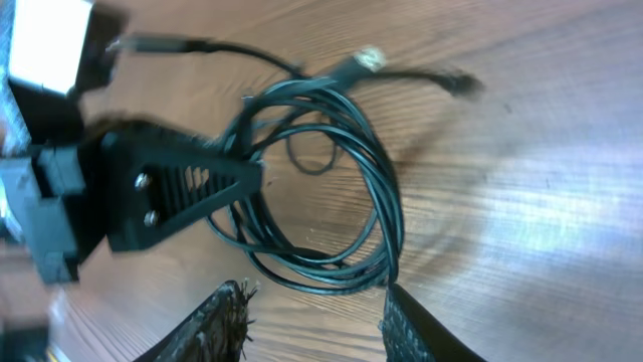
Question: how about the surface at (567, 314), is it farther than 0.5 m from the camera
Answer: no

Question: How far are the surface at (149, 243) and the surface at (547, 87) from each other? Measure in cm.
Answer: Roughly 29.8 cm in a straight line.

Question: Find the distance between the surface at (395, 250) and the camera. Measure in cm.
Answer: 18.9 cm from the camera.

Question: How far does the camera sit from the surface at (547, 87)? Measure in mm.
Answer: Somewhere near 250 mm.

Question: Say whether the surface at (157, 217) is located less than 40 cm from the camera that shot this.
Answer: yes

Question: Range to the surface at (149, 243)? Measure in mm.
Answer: I'd say 175 mm.

